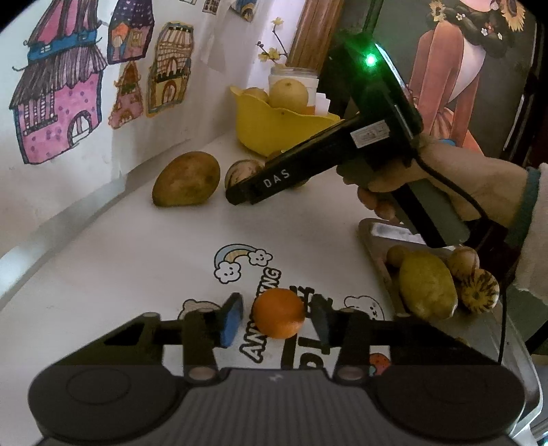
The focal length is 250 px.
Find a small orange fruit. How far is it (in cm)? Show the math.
Location: (279, 313)
Edge pixels: (251, 313), (305, 313)
Size in pixels = 305 − 251 = 54 px
True size ≈ 3.3 cm
Distance = focal length × true size ÷ size in pixels = 250 × 3.3 ÷ 54 = 15.3 cm
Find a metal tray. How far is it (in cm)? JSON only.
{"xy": [380, 237], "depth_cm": 30.2}
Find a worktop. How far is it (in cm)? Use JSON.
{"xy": [120, 274], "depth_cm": 15.4}
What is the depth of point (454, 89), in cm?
53.3
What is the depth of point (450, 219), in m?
0.173
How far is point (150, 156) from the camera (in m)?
0.236
